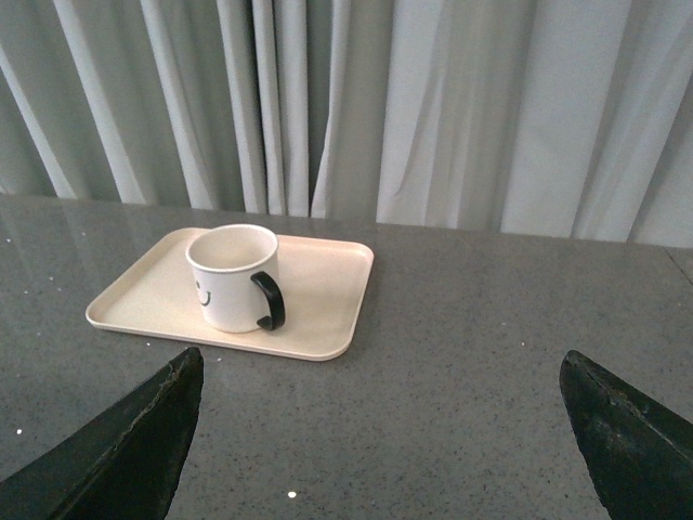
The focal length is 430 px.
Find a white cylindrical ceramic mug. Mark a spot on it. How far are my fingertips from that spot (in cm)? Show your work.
Where the fingertips would meet: pixel (380, 362), depth ≈ 10.0 cm
White cylindrical ceramic mug: pixel (232, 259), depth ≈ 50.0 cm
Forward = object depth - fingertip depth = 50.0 - 10.0 = 40.0 cm
Right of the fingertips ≈ -14.1 cm
Down from the fingertips ≈ -2.9 cm
Straight-line distance = √(forward² + right² + down²) = √(40.0² + (-14.1)² + (-2.9)²) = 42.5 cm
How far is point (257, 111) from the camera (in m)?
0.631
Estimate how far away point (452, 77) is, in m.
0.543
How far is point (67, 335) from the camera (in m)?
0.471
